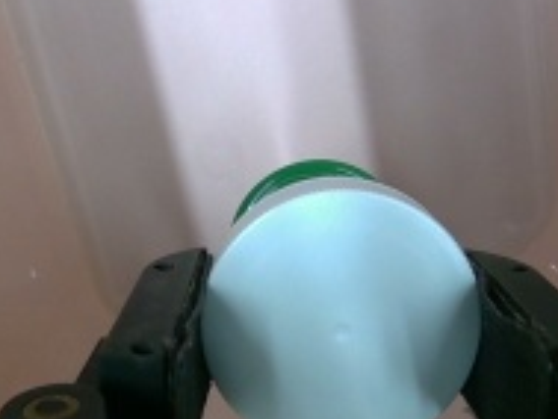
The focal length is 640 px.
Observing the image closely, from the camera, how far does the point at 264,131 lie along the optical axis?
18.8cm

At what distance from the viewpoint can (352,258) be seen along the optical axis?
0.09 m

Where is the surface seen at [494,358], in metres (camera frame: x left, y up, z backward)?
(-0.029, -0.020, -0.084)

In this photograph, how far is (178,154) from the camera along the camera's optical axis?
0.622 ft

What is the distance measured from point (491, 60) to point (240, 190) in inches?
3.16

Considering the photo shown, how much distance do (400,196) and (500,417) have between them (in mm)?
32

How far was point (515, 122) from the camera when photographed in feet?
0.62

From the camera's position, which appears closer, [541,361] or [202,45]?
[541,361]

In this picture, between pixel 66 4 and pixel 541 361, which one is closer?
pixel 541 361

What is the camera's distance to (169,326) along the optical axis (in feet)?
0.25

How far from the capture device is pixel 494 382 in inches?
3.31

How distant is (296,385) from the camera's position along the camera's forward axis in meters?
0.09

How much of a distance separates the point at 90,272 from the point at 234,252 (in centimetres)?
12.2

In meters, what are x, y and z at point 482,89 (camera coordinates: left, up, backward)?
(-0.058, 0.034, -0.186)

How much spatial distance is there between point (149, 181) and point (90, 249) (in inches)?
1.12

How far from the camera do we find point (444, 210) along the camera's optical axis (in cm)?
19.3

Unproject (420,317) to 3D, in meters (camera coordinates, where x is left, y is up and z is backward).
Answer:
(-0.020, -0.015, -0.089)

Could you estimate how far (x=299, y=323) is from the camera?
0.09 metres

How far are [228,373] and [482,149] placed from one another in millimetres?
127
